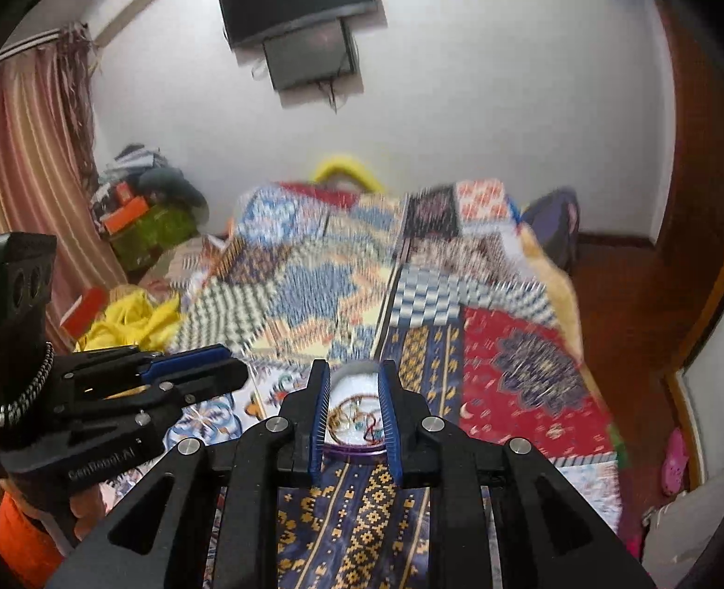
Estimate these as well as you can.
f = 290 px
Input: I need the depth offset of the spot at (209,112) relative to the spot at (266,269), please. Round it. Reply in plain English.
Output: The spot at (209,112) is 63 centimeters farther back.
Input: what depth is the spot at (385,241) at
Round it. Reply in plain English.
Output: About 61 centimeters from the camera.
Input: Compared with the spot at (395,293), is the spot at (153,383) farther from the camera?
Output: no
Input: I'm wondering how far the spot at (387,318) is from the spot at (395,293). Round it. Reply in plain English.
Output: It comes to 4 centimeters.
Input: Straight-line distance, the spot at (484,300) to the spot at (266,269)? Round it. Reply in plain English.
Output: Straight line: 42 centimeters.
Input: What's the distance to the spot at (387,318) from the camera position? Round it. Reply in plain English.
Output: The spot at (387,318) sits about 35 centimeters away.
